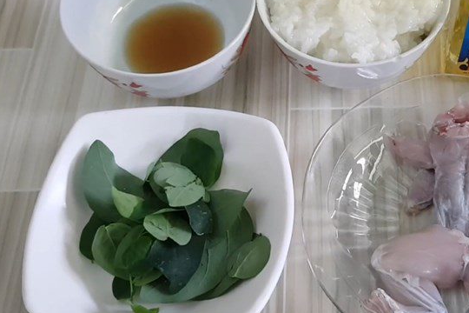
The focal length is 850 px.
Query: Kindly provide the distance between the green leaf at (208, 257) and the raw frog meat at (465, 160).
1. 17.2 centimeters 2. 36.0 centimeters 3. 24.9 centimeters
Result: 1
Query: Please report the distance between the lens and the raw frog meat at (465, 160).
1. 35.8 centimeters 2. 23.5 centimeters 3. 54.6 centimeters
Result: 3
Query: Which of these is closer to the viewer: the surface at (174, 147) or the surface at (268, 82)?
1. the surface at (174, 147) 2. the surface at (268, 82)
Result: 1
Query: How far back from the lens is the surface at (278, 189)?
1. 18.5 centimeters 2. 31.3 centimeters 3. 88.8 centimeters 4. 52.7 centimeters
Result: 4
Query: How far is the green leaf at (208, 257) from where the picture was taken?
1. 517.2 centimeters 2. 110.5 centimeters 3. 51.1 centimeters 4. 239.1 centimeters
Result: 3
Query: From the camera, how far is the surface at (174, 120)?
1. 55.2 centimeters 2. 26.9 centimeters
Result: 1
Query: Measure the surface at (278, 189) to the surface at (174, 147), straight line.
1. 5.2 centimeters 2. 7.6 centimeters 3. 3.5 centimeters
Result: 2
